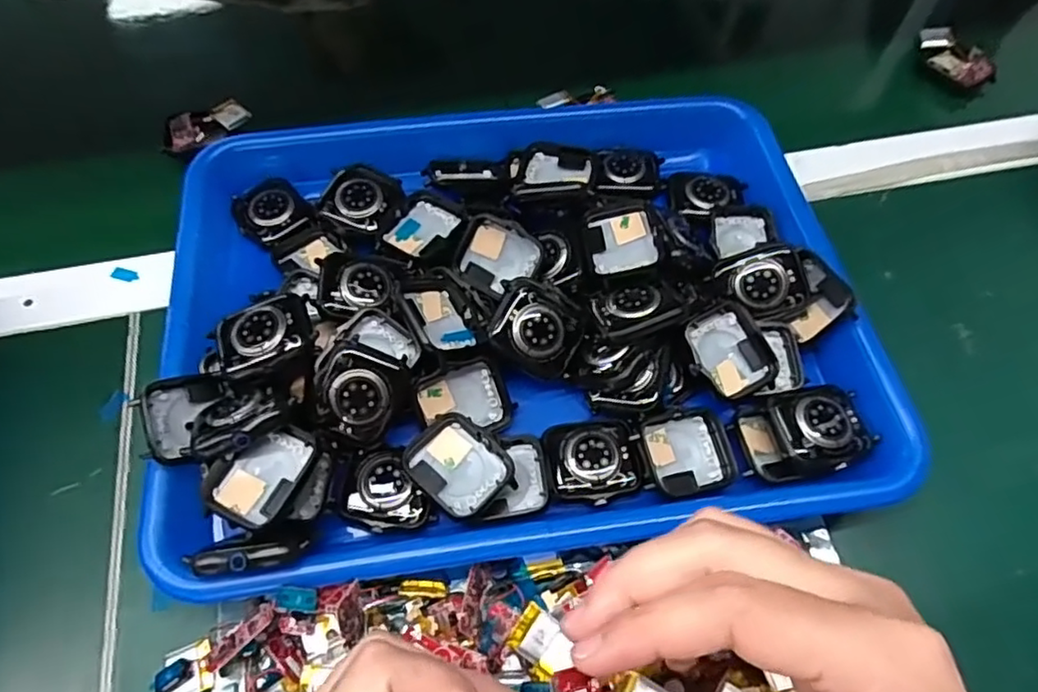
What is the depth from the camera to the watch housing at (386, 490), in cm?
26.9
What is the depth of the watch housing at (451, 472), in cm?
27.0
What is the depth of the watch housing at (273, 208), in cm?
34.3
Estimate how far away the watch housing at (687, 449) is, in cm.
27.6
